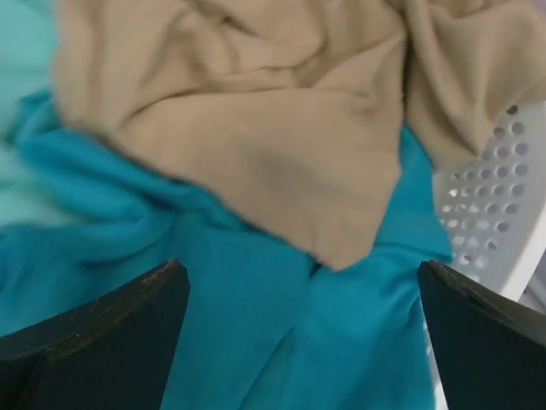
Does the photo show a tan-beige t-shirt? Yes or no? yes
Point to a teal t-shirt. <276, 324>
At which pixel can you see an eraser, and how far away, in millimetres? I don't see an eraser.
